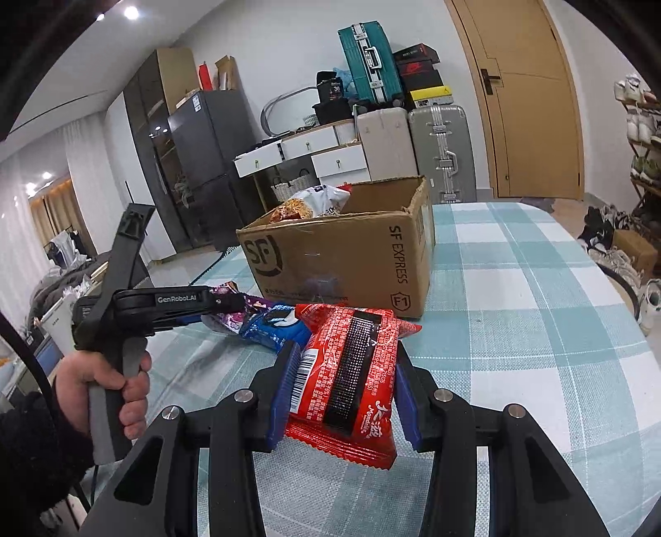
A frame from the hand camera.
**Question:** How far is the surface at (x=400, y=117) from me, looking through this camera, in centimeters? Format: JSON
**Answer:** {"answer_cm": 121.9}

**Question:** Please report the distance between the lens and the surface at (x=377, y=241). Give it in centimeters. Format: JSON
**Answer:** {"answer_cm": 20.1}

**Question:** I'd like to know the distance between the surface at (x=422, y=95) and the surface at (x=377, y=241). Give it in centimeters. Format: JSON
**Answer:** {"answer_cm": 157.2}

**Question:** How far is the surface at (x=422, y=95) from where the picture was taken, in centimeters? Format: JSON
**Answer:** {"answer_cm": 117.9}

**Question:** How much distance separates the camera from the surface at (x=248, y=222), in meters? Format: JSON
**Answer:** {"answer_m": 1.996}

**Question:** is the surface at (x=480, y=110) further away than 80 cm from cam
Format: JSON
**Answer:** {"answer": true}

